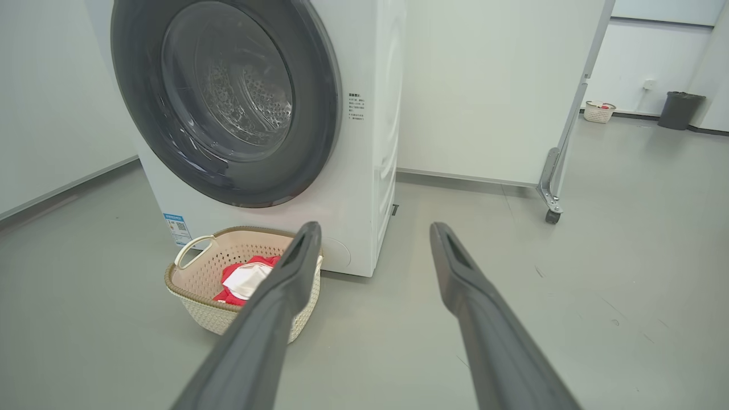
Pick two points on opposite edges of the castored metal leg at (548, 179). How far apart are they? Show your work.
Real size ~ 25.2 cm
Endpoints: (547, 153), (551, 223)
Apparent size = sqrt((551 - 547)**2 + (223 - 153)**2) = 70 px
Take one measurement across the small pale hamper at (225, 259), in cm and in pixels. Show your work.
Real size ~ 21.9 cm
Endpoints: (188, 310), (250, 227)
Apparent size = sqrt((250 - 188)**2 + (310 - 227)**2) = 104 px
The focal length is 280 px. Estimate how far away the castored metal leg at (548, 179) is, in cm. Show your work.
Distance from the camera = focal length * real size / apparent size = 280 * 25.2 / 70 = 100.8 cm
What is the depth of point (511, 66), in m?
0.867
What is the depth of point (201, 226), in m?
0.715
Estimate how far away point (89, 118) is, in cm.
103.3
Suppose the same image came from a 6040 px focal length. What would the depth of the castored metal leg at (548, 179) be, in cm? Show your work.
Distance from the camera = focal length * real size / apparent size = 6040 * 25.2 / 70 = 2174.4 cm
